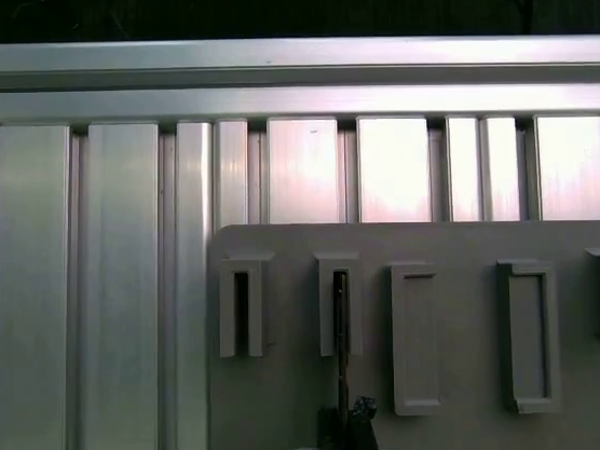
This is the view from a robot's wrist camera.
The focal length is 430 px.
Prompt: If I pad the canvas so the grey fixture plate near (584, 384) ends up centred, which side needs the extra padding, left or right?
A: right B: left
Response: A

Prompt: To protect a centred gripper from the grey holder block near (527, 287), on which side should a bumper pad go, left or right?
A: left B: right
Response: B

Prompt: If you guide a person facing the camera toward the grey holder block near (527, 287) by clock directions, with 12 straight ahead, is it closer to 9 o'clock or 3 o'clock?
A: 3 o'clock B: 9 o'clock
Response: B

